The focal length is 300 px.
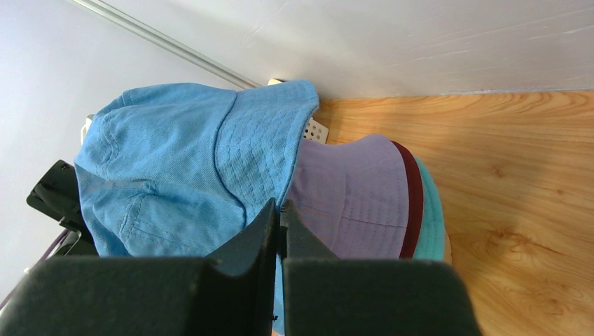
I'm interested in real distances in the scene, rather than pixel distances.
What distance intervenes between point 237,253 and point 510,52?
300 mm

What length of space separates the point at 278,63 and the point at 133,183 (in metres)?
0.47

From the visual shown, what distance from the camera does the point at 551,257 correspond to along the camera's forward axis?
0.794 feet

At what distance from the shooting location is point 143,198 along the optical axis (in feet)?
0.64

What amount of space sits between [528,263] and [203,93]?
299 mm

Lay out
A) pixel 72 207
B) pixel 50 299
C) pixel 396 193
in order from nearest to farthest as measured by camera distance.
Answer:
pixel 50 299, pixel 396 193, pixel 72 207

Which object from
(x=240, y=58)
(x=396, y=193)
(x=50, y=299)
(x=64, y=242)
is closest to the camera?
(x=50, y=299)

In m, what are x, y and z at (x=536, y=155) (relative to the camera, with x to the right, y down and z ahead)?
(0.228, -0.010, 0.280)

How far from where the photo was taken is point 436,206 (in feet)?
0.80

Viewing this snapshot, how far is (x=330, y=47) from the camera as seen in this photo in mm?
418

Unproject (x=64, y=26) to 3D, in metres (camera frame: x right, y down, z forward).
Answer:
(-0.572, -0.349, 0.743)

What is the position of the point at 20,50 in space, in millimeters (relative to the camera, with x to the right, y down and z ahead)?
(-661, -279, 723)

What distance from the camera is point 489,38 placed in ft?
0.84

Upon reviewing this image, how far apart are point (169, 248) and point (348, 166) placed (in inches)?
6.02

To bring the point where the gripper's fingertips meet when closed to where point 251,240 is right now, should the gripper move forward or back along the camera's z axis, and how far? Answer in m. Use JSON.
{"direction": "back", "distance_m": 0.057}

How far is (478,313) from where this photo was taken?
10.72 inches

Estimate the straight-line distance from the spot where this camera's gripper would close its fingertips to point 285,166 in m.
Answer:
0.02

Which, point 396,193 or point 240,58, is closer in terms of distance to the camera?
point 396,193

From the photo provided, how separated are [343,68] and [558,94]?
0.894 feet

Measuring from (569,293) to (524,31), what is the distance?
20.3 centimetres

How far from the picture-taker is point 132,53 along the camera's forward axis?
2.639 ft

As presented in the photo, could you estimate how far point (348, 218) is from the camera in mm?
231

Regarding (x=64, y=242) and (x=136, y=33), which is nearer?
(x=64, y=242)

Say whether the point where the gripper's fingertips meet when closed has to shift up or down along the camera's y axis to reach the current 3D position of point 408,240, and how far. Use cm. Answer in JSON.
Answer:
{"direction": "down", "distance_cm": 3.6}

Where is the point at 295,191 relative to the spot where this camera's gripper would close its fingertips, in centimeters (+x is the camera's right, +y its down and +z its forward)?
(0.7, 0.0, 8.0)

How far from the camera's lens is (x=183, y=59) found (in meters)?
0.85

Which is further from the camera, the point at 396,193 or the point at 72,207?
the point at 72,207
